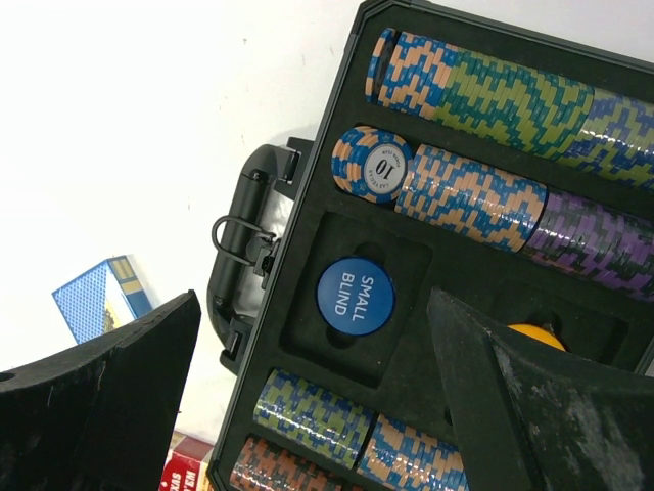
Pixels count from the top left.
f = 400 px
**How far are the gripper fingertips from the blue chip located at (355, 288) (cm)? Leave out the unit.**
10.5

